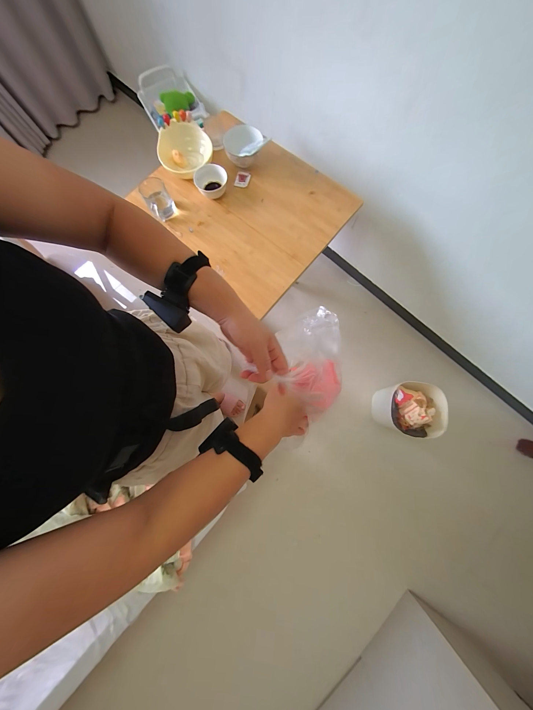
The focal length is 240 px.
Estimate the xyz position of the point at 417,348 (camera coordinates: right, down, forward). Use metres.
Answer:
(0.831, -0.033, 1.325)

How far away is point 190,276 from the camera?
1.057 ft

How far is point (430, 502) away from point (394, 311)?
3.242ft

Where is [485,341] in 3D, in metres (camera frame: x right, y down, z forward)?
(1.034, -0.065, 1.136)

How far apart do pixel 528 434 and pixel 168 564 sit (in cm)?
169.3

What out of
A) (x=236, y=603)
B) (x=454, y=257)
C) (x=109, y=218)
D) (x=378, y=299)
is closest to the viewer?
(x=109, y=218)

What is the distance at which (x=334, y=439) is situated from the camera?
4.155ft

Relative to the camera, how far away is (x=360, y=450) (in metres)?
1.220

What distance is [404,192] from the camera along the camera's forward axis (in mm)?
1028

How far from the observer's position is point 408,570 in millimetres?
1152

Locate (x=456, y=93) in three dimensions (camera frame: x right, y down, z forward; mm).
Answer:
(533, -731, 675)

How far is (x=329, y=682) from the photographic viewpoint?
1.103m

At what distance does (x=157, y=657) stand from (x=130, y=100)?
3561mm

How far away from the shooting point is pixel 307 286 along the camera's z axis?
1400mm

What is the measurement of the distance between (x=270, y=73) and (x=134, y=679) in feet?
9.818

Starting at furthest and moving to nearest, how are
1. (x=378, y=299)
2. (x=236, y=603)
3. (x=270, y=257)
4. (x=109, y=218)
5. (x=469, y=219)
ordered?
(x=236, y=603)
(x=378, y=299)
(x=469, y=219)
(x=270, y=257)
(x=109, y=218)

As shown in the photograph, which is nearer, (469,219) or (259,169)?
(259,169)

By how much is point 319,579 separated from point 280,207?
1.764 metres

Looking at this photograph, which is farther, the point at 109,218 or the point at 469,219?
the point at 469,219

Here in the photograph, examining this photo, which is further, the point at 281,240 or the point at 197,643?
the point at 197,643

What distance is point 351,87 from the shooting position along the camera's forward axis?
0.799m

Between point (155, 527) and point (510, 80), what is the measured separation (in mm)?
1187

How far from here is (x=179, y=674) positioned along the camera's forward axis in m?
1.332
